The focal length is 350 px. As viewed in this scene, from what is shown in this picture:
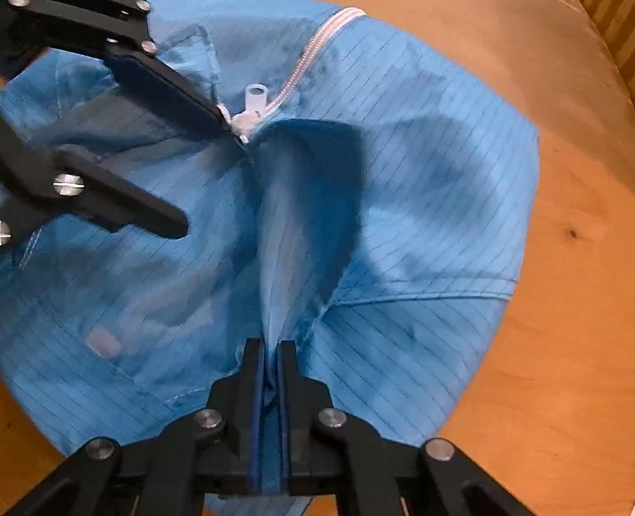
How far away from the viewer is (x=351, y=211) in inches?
5.21

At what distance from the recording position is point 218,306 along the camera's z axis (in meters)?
0.131

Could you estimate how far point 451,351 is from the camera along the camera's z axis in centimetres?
12.3

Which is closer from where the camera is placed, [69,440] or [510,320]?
[69,440]

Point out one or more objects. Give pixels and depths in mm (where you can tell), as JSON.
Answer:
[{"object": "round wooden tabletop", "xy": [582, 391]}, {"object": "blue zip-front garment", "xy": [412, 196], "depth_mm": 139}]

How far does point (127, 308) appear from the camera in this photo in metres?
0.126

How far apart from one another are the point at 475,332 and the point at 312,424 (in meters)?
0.079

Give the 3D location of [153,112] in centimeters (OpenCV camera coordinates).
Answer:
(-6.7, -6.2, 12.6)

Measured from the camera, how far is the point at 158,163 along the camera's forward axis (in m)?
0.138

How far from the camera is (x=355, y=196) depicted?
0.132 metres

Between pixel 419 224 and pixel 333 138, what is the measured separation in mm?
48

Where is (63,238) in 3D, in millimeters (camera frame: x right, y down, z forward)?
(-115, -9, 128)

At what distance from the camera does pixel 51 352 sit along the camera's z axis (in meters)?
0.119

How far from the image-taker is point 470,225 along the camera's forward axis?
0.135 metres

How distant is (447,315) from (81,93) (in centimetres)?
19.4

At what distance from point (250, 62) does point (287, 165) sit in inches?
2.52
